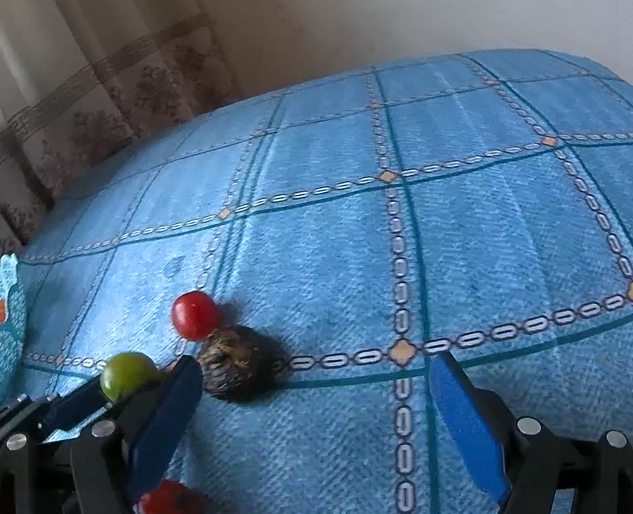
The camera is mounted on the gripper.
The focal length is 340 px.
**Which object lies further away from the lens, the surface at (244, 437) or the surface at (99, 77)?**
surface at (99, 77)

**Measure how far the surface at (574, 334) and the surface at (417, 178) are from each other. (in inches) No need to be exact.**
6

**distance camera the surface at (574, 334)
(in inches) No need to be exact.**
5

**Depth-wise, which is further back, the surface at (174, 285) or the surface at (495, 184)?**
surface at (174, 285)

